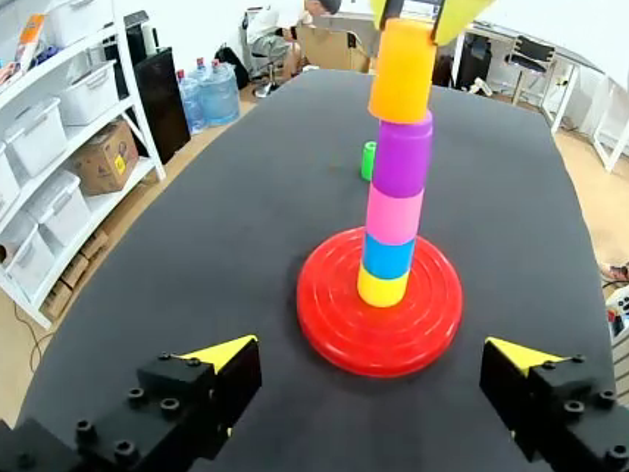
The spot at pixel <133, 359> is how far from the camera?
The spot at pixel <133, 359> lies at roughly 10.9in from the camera.
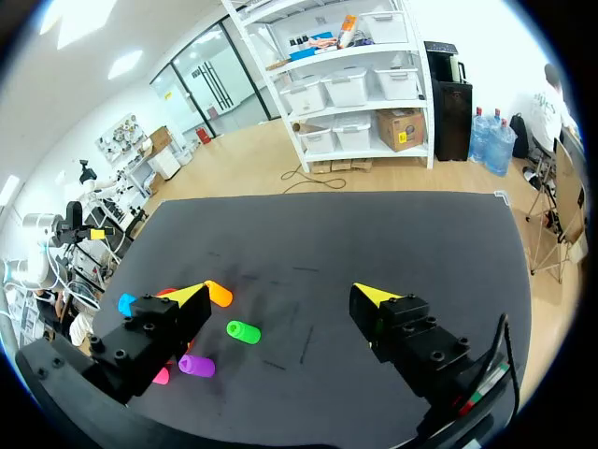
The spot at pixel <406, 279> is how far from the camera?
The spot at pixel <406, 279> lies at roughly 9.2in from the camera.
